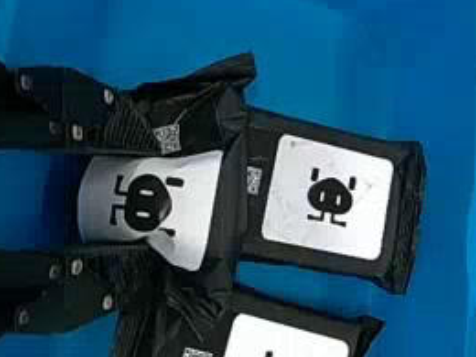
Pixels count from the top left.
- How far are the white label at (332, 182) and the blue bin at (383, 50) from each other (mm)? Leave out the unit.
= 106
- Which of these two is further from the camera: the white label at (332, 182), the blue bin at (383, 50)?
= blue bin
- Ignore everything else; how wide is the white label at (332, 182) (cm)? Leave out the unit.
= 7
